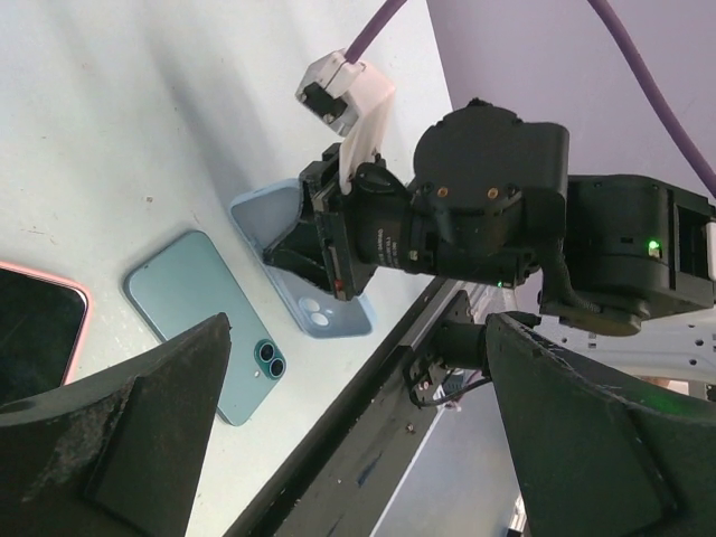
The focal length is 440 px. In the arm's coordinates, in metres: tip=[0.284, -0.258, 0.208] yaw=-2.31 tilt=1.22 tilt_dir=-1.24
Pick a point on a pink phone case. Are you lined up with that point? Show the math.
Pink phone case: pixel (38, 274)
Going straight down, the gripper lands at: (108, 320)
Error right in the image ≈ -0.040 m
Error up in the image ≈ 0.026 m
Image right, in the arm's axes = (cos(yaw), sin(yaw)) = (cos(-2.31), sin(-2.31)) = (-0.674, -0.739)
Image up, in the arm's axes = (-sin(yaw), cos(yaw)) = (0.739, -0.674)
Move = error right · image right + error up · image up = -0.040 · (-0.674, -0.739) + 0.026 · (0.739, -0.674) = (0.046, 0.012) m
Goal = tip + move = (0.284, -0.258) + (0.046, 0.012) = (0.330, -0.246) m
Distance to move = √(0.046² + 0.012²) = 0.048 m
Lined up (within 0.02 m)? 0.048 ≥ 0.02, so no
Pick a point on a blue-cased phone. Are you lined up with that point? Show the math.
Blue-cased phone: pixel (185, 285)
Going straight down, the gripper lands at: (108, 320)
Error right in the image ≈ 0.049 m
Error up in the image ≈ 0.023 m
Image right, in the arm's axes = (cos(yaw), sin(yaw)) = (cos(-2.31), sin(-2.31)) = (-0.674, -0.739)
Image up, in the arm's axes = (-sin(yaw), cos(yaw)) = (0.739, -0.674)
Move = error right · image right + error up · image up = 0.049 · (-0.674, -0.739) + 0.023 · (0.739, -0.674) = (-0.016, -0.052) m
Goal = tip + move = (0.284, -0.258) + (-0.016, -0.052) = (0.268, -0.310) m
Distance to move = √((-0.016)² + (-0.052)²) = 0.054 m
Lined up (within 0.02 m)? 0.054 ≥ 0.02, so no
